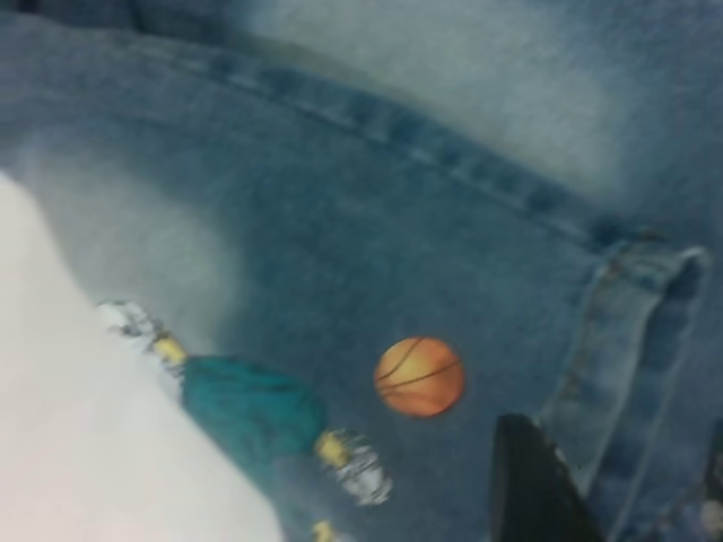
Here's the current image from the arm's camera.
the point at column 543, row 515 camera depth	9.0 centimeters
the point at column 522, row 482 distance from viewpoint	9.8 centimeters
distance camera to the point at column 512, row 474	10.2 centimeters
the point at column 525, row 446 distance from lens	10.9 centimeters
